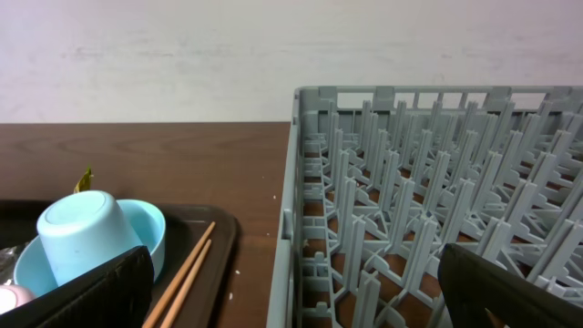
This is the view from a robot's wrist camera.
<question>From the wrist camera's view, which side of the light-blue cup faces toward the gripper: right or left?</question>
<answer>Right</answer>
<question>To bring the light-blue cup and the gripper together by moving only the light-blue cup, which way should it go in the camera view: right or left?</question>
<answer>Right</answer>
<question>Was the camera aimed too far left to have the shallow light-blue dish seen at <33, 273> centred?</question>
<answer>No</answer>
